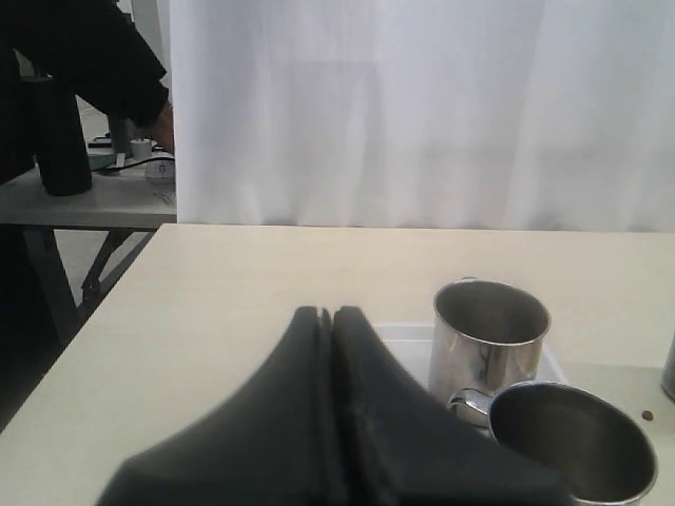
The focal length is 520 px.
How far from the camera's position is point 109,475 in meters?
0.346

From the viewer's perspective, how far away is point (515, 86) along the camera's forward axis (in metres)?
0.620

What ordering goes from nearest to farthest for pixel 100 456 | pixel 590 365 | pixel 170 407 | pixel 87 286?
pixel 100 456 → pixel 170 407 → pixel 590 365 → pixel 87 286

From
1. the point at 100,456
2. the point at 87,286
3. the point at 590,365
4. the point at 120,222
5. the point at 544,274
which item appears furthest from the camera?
the point at 87,286

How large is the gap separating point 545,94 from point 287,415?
64.0cm

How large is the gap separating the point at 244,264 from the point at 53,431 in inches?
10.86

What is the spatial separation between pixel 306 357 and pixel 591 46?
2.085 feet

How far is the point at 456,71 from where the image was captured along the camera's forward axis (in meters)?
0.611

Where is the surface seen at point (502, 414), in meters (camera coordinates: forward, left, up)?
(0.286, -0.091, -0.101)

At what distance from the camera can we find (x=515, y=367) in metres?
0.363

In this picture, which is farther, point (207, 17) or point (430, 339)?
point (207, 17)

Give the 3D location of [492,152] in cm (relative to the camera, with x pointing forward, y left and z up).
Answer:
(65.8, -19.8, 9.7)

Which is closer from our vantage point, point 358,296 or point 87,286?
point 358,296

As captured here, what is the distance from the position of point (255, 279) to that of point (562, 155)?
0.414 meters

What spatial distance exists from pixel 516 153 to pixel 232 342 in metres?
0.421

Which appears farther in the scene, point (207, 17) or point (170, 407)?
point (207, 17)

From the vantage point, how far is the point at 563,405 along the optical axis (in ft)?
0.939

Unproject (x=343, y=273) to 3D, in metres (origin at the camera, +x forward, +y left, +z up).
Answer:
(0.599, -0.009, -0.051)

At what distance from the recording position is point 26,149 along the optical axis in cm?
87.3

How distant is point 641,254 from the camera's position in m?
0.660

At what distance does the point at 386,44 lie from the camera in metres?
0.596

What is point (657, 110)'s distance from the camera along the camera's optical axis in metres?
0.635

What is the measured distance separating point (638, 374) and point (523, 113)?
326 millimetres
